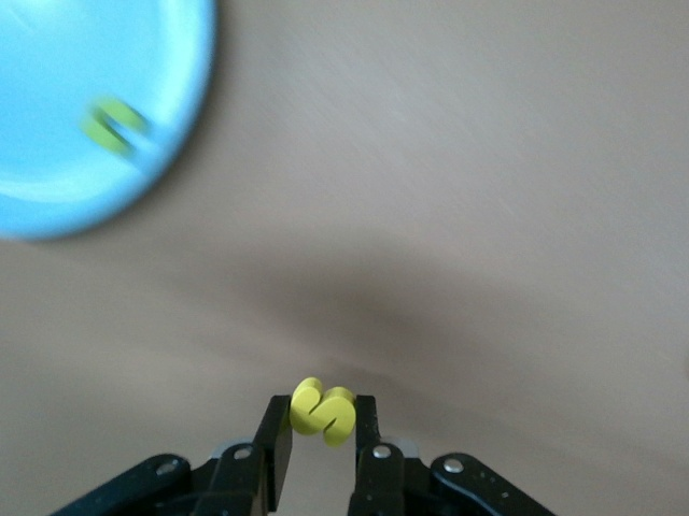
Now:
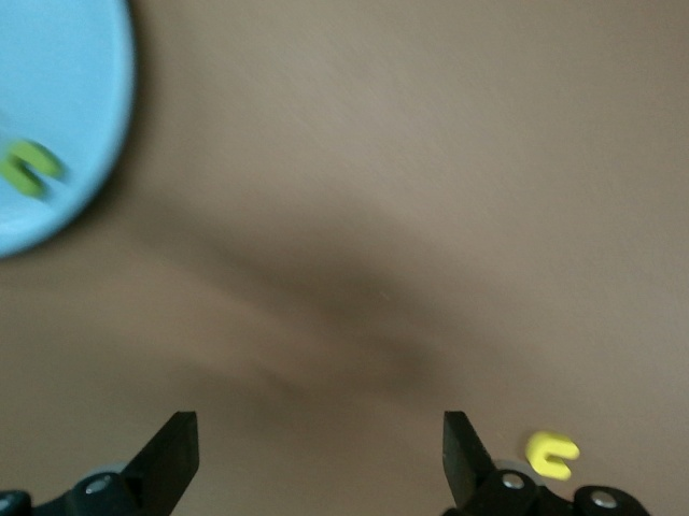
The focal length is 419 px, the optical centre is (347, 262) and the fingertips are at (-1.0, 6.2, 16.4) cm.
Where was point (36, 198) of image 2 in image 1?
[119, 154]
